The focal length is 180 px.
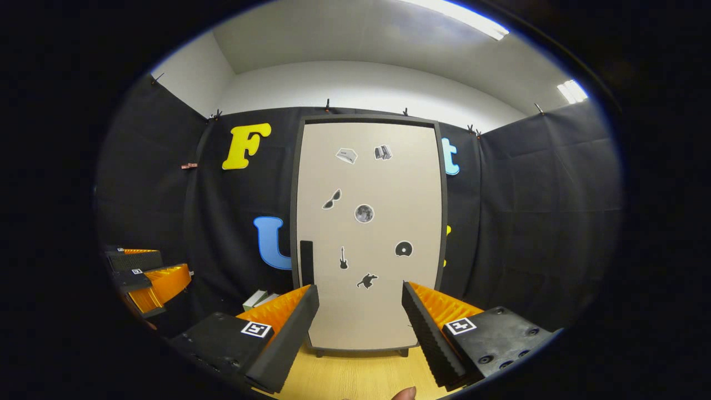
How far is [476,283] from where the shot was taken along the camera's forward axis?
84.9cm

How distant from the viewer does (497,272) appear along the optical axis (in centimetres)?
72.1

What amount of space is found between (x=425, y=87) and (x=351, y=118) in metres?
1.149

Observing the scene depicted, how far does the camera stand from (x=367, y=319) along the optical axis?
368 mm

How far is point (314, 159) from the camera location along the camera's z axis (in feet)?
1.270

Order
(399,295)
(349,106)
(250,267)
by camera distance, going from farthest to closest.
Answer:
1. (349,106)
2. (250,267)
3. (399,295)

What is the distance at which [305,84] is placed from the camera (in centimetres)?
89.1

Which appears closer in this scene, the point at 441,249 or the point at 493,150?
the point at 441,249

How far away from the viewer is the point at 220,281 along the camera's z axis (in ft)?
2.263

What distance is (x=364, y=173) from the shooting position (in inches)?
15.20

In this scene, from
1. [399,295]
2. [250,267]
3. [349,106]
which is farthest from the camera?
[349,106]

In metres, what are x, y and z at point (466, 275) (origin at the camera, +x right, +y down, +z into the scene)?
(0.714, 0.524, 0.910)

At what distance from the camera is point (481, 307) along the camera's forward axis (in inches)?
29.08

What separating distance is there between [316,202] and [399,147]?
0.789 feet

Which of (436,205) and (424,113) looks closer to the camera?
(436,205)

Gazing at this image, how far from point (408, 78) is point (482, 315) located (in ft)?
5.128

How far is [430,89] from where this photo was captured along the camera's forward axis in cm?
103.7

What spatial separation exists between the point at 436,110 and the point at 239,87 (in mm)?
1380

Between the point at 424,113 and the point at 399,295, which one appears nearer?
the point at 399,295

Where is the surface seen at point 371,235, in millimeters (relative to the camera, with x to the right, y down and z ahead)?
(33, 78, 378)

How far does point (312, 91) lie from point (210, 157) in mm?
767

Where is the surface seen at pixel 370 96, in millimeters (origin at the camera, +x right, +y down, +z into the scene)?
(91, -784, 957)

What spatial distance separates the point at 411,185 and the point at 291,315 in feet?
1.197
